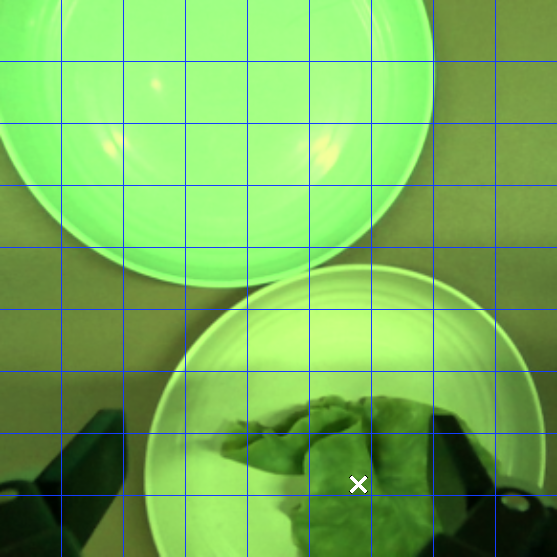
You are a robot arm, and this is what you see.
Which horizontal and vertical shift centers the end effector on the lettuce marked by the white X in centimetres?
That's 3.4 cm to the right and 6.3 cm down.

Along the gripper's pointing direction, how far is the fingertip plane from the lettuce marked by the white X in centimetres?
About 8.2 cm along the axis.

